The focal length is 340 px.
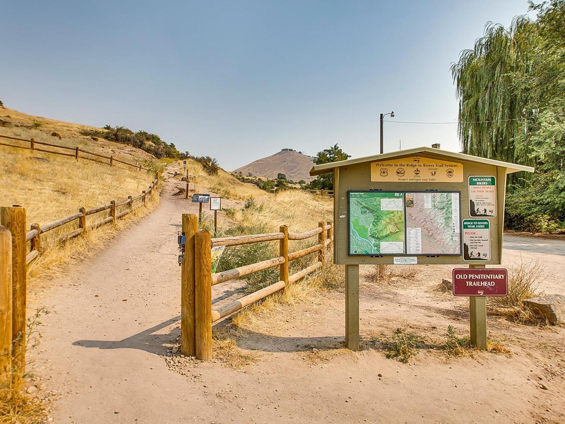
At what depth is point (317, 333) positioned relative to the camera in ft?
15.1

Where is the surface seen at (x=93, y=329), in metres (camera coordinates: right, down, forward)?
(-2.36, 1.47, 4.26)

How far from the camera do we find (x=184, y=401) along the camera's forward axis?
9.33ft

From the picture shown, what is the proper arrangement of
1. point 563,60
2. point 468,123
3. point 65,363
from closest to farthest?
point 65,363 → point 563,60 → point 468,123

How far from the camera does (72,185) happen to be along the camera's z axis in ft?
48.8

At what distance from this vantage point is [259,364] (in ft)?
11.9

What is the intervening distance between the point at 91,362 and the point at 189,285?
1167 millimetres

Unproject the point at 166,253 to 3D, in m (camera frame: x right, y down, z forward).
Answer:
(-3.14, 1.11, 9.19)

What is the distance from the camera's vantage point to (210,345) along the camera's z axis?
11.8 feet

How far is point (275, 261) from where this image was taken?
552 cm

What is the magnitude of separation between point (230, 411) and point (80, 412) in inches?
44.6

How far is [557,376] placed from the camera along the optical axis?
3370mm

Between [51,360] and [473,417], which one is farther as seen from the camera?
[51,360]

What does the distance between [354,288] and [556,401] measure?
1967 mm

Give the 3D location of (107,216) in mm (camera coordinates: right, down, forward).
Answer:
(-5954, 163, 11615)

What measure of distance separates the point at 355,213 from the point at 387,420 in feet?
6.45

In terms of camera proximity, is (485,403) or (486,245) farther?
(486,245)

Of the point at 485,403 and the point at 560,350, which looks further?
the point at 560,350

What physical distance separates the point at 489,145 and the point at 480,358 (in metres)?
18.0

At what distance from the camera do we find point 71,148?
81.6ft

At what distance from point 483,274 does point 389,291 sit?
10.4 ft

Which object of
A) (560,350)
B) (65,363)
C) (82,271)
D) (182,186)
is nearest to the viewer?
(65,363)

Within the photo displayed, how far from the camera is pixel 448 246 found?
149 inches
